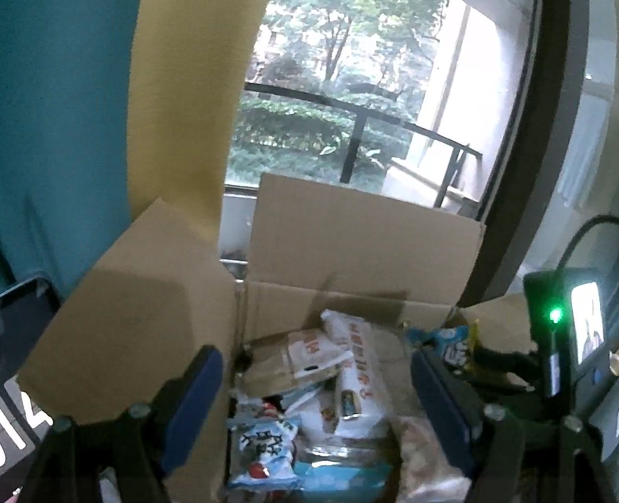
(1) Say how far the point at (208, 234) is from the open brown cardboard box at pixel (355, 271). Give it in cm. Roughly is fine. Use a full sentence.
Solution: The real-world distance between the point at (208, 234) and the open brown cardboard box at pixel (355, 271) is approximately 15 centimeters.
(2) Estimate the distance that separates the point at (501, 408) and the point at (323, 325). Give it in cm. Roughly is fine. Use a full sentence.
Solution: The actual distance between the point at (501, 408) and the point at (323, 325) is close to 24 centimeters.
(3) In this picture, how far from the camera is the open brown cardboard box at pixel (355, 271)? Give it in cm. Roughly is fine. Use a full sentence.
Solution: Relative to the camera, the open brown cardboard box at pixel (355, 271) sits at a depth of 31 centimeters.
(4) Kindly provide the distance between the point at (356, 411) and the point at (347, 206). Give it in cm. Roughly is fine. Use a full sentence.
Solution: The distance separating the point at (356, 411) and the point at (347, 206) is roughly 19 centimeters.
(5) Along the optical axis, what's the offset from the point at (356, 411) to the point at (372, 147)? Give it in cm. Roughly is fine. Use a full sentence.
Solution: Compared with the point at (356, 411), the point at (372, 147) is farther from the lens by 169 centimeters.
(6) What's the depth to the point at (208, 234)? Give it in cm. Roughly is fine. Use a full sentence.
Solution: From the lens, the point at (208, 234) is about 26 centimeters away.
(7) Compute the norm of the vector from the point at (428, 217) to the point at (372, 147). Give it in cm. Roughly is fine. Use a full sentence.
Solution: From the point at (428, 217) to the point at (372, 147) it is 176 centimeters.
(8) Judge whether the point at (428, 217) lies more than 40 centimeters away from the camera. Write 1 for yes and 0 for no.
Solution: 0
